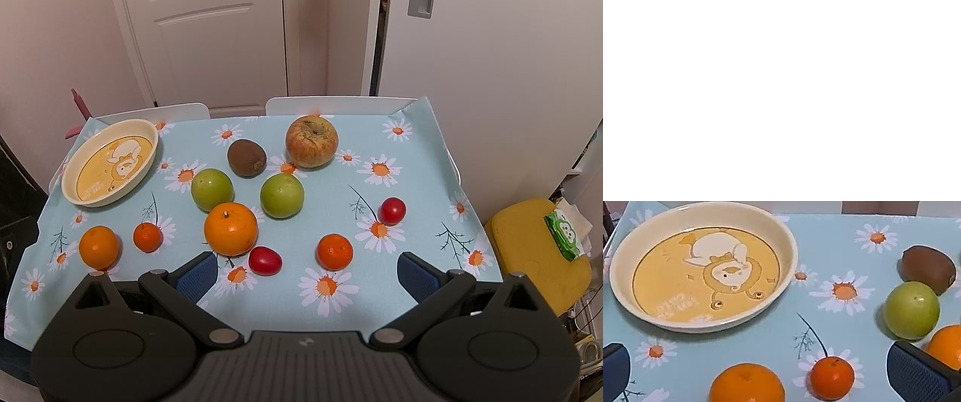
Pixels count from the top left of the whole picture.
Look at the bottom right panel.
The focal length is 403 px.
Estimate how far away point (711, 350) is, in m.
0.371
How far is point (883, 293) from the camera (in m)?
0.416
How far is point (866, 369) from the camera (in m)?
0.344
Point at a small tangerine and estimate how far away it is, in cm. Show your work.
Location: (833, 377)
Opposite edges: (819, 399), (843, 359)
Span in the image = sqrt((843 - 819)^2 + (399 - 359)^2) = 47 px
Physical span: about 3.8 cm
Distance from the camera = focal length * physical span / span in the image = 403 * 3.8 / 47 = 32.6 cm
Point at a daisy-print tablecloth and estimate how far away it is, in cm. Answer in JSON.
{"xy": [839, 259], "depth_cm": 46.0}
